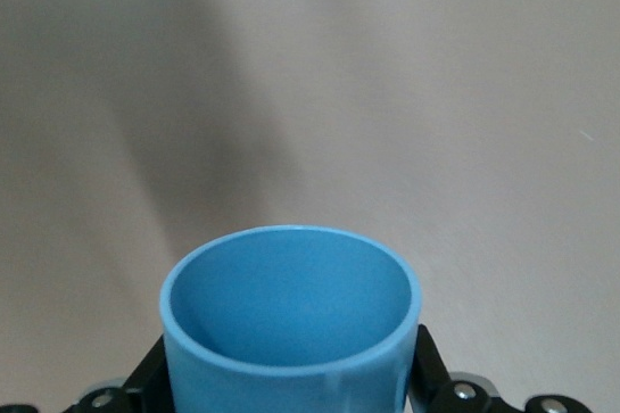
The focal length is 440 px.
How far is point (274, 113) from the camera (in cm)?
31.1
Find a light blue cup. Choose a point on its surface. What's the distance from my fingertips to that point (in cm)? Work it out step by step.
Where the fingertips would meet: at (296, 341), depth: about 16.4 cm
Light blue cup: at (289, 321), depth: about 17.3 cm
Ahead = object depth - fingertip depth = 17.3 - 16.4 = 0.9 cm
Right of the fingertips: about -0.4 cm
Down from the fingertips: about -0.5 cm
Straight-line distance = sqrt(ahead^2 + right^2 + down^2) = sqrt(0.9^2 + (-0.4)^2 + (-0.5)^2) = 1.1 cm
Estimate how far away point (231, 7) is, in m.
0.306
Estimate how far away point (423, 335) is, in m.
0.145
